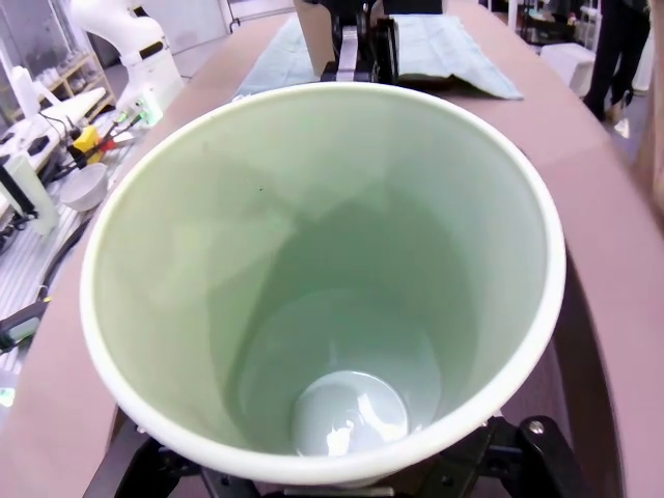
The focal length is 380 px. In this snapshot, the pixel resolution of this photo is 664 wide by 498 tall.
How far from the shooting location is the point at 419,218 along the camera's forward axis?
0.13 meters

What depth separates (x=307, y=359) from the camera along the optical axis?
180 millimetres

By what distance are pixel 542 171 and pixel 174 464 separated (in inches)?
13.62

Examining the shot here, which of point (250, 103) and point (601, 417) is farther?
point (601, 417)

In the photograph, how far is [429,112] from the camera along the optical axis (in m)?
0.11

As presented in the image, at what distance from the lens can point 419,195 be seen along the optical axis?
5.01 inches

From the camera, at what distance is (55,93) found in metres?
2.25

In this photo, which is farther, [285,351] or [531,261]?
[285,351]

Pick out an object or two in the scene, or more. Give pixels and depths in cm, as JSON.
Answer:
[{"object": "green cup", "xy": [342, 259], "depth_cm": 15.9}]

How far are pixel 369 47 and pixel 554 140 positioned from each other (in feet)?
0.83

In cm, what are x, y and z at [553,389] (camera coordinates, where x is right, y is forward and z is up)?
(12.7, 18.6, -7.7)

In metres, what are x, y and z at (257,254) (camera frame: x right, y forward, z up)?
(-0.031, 0.144, 0.001)

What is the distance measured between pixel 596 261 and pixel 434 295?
0.598 feet

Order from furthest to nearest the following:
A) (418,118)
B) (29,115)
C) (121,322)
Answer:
(29,115) → (418,118) → (121,322)

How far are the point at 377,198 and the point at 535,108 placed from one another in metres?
0.36

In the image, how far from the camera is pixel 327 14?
37.4cm

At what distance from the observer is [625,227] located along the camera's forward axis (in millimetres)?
251

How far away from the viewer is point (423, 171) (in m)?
0.12
